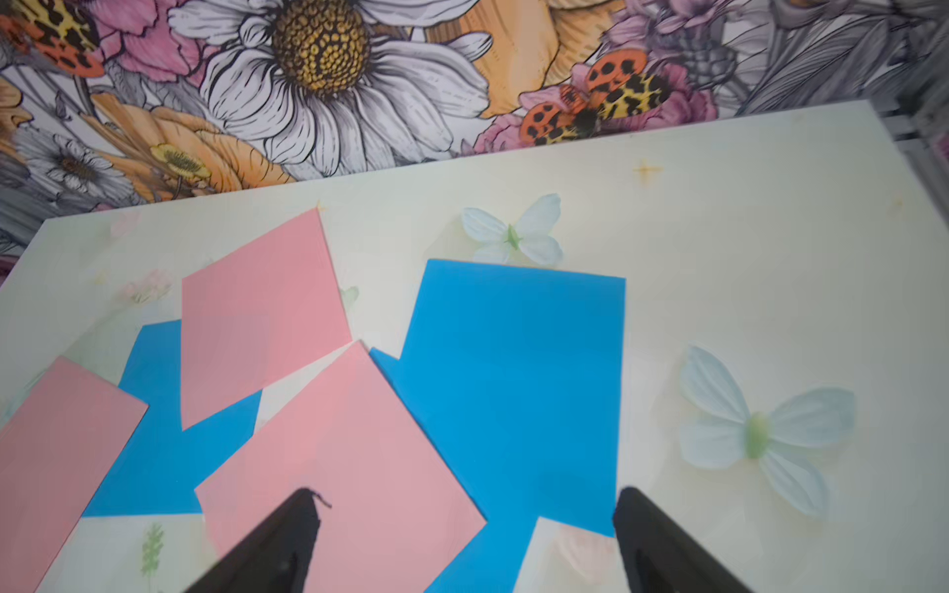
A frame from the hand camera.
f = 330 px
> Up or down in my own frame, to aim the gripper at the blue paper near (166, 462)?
Down
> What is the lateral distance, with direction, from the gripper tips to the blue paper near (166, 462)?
29.8 cm left
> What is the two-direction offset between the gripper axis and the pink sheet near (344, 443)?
11.2 cm left, 14.6 cm down
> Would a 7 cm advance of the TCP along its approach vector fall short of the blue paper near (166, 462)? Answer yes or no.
Yes
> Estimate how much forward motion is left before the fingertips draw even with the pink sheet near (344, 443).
About 15.2 cm
